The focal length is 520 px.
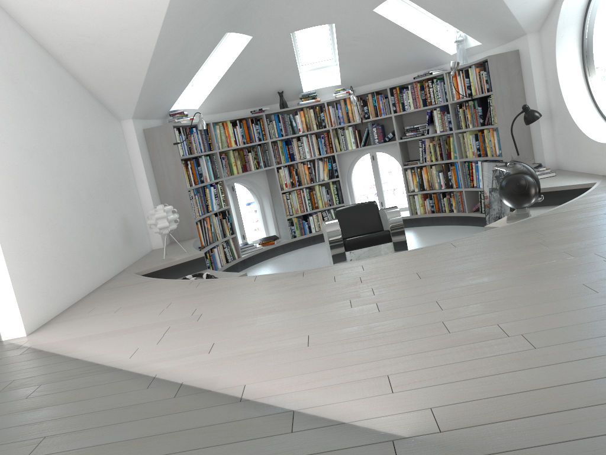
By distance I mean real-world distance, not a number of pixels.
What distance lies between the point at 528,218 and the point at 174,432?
9.65 ft

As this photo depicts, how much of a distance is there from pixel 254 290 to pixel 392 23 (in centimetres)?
449

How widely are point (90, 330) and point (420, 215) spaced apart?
209 inches

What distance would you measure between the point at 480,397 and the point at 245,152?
613 cm

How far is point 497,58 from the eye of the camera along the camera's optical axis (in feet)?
19.1

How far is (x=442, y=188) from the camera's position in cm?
725

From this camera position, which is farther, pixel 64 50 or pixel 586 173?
pixel 586 173

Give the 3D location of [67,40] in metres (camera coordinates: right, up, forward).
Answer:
(-1.96, 1.42, 4.35)

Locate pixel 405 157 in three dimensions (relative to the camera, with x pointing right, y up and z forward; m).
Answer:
(1.50, 0.79, 7.65)

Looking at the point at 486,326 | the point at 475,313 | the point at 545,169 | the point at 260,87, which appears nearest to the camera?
the point at 486,326

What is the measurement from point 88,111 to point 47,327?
2.32 meters

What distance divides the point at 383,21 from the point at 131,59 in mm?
3273

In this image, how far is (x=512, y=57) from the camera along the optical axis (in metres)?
5.83

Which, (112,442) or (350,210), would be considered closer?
(112,442)

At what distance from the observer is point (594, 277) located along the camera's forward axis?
2377mm

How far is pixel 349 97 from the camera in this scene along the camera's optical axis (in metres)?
7.67

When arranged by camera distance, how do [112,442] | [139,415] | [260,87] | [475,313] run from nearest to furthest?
[112,442] < [139,415] < [475,313] < [260,87]

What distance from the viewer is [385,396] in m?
1.72

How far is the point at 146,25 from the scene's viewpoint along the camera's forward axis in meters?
4.35

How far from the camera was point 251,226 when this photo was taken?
28090mm

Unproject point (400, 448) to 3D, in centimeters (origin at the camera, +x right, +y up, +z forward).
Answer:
(27, -65, 143)

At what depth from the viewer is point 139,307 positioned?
11.6 feet

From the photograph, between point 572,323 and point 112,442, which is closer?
point 112,442
